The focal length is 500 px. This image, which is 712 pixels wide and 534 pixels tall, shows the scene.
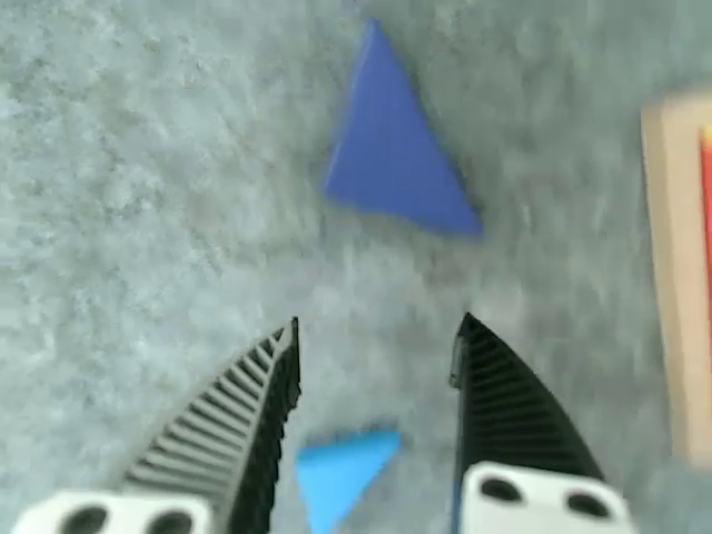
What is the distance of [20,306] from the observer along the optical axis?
149 millimetres

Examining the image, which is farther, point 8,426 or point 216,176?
point 8,426

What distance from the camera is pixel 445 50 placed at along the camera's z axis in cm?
13.5

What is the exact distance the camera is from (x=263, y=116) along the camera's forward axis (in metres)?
0.138

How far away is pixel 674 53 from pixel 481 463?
12.6 cm

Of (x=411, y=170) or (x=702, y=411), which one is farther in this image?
(x=702, y=411)

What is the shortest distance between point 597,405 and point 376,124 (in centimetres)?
11.8

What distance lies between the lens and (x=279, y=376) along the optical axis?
10.5 centimetres

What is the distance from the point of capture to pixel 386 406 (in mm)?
165

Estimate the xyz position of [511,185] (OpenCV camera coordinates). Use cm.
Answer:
(4.5, -2.4, 14.6)

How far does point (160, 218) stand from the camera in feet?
0.474

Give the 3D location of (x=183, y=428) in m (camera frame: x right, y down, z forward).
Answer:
(-0.030, 0.028, 0.089)

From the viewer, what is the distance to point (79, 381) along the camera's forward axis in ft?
0.520

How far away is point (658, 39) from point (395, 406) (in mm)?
131

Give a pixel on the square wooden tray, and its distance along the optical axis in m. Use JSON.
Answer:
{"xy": [678, 278], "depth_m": 0.146}

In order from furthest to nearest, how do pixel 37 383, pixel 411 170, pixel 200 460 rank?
pixel 37 383
pixel 411 170
pixel 200 460

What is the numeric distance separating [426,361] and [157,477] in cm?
9.8

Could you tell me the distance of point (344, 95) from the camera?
0.451 feet

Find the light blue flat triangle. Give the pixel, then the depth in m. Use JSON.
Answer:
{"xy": [340, 467], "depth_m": 0.161}
